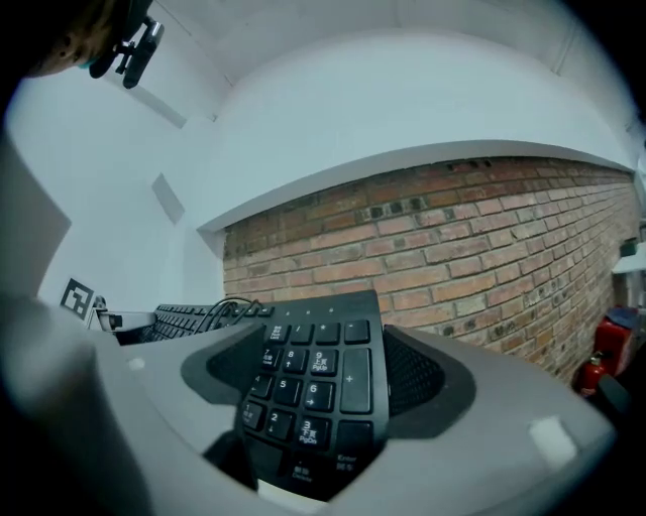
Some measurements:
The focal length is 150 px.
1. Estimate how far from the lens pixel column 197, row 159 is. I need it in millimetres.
577 millimetres
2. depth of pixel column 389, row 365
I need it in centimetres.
7.3 centimetres
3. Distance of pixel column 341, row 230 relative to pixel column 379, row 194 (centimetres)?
18.1 centimetres
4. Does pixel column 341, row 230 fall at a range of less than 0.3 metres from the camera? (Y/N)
N
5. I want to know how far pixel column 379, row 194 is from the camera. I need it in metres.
0.487 metres
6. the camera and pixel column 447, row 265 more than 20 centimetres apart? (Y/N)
Y
